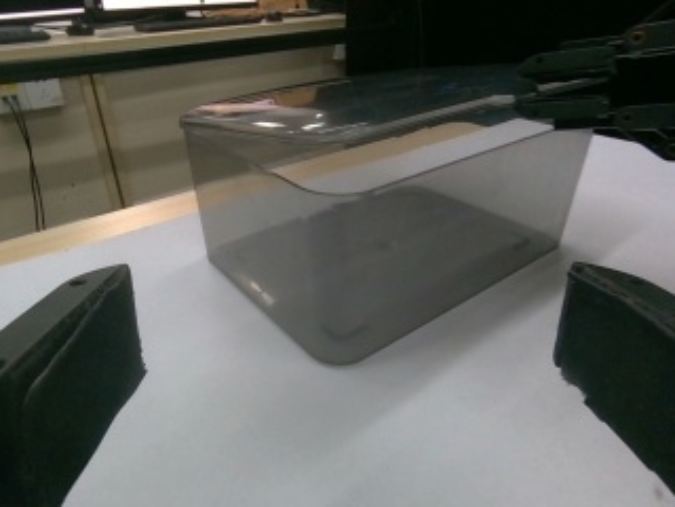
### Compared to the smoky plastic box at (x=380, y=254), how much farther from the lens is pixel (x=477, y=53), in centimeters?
119.6 centimetres

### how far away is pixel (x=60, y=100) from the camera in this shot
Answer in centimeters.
118.7 centimetres

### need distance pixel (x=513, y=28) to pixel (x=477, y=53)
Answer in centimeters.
12.5 centimetres

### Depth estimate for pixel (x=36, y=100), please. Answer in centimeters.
114.5 centimetres

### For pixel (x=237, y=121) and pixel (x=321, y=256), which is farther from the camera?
pixel (x=237, y=121)

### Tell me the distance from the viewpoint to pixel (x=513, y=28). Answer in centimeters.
131.0 centimetres

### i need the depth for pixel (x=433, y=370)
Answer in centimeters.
24.2 centimetres

